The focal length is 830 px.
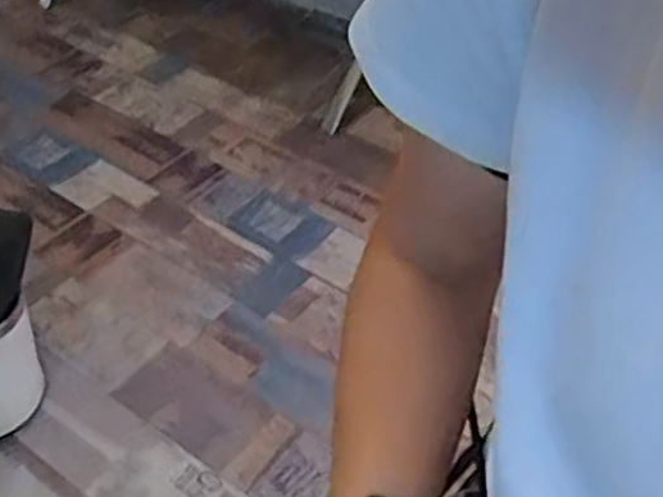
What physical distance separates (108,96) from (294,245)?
872 mm

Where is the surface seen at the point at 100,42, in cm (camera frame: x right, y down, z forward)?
(-78.7, -70.3, 276.2)

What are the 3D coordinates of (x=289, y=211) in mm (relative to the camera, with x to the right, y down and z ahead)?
(-109, -94, 2116)

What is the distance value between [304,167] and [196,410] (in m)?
0.872

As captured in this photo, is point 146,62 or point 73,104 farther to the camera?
point 146,62

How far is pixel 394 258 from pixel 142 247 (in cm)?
161.5

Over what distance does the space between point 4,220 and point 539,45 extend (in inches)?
55.95

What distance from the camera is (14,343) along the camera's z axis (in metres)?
1.602

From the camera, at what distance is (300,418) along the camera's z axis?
5.151ft

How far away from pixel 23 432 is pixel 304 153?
1.119 metres

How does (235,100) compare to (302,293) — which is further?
(235,100)

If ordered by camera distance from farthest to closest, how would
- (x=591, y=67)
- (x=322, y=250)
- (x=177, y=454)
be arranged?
(x=322, y=250) → (x=177, y=454) → (x=591, y=67)

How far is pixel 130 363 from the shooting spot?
1.685m

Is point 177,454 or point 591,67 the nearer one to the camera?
point 591,67

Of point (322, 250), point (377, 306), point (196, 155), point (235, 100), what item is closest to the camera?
point (377, 306)

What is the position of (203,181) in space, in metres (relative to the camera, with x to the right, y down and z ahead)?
(-0.338, -0.177, 2.154)

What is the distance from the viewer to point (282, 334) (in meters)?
1.771

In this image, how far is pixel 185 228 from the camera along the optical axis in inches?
78.83

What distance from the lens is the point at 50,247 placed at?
187.7cm

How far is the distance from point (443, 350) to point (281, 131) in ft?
6.598

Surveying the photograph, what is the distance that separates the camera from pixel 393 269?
1.269 feet

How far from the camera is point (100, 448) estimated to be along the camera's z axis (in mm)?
1507

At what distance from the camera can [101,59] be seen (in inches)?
104.74
